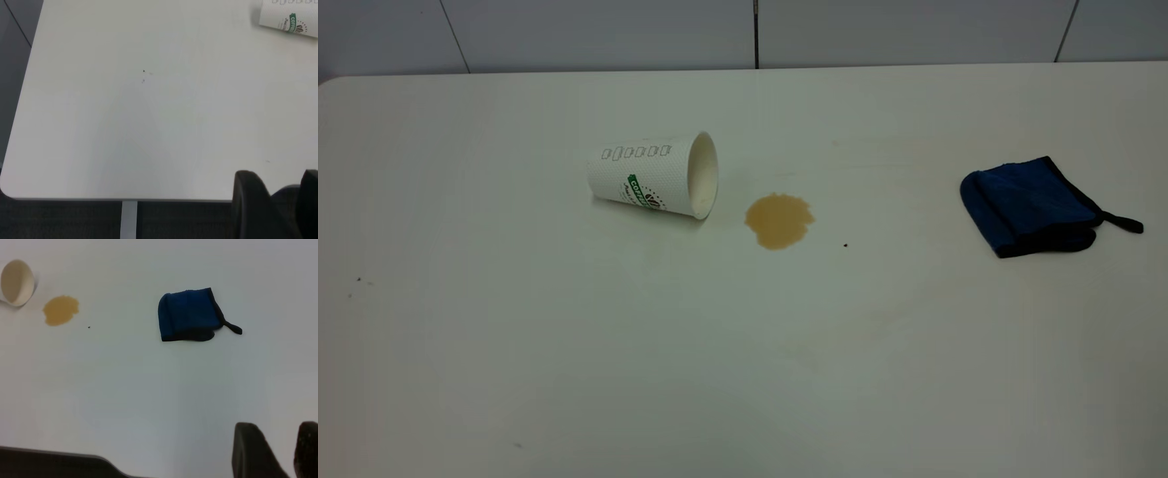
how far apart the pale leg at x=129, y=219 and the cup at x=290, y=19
My estimate is 1079 mm.

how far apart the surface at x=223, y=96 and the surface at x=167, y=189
My estimate is 195 mm.

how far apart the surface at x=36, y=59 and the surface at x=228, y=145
My estimate is 391 mm.

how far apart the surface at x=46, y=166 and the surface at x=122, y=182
My estimate is 126 mm.

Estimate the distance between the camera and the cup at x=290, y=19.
Approximately 559 mm.

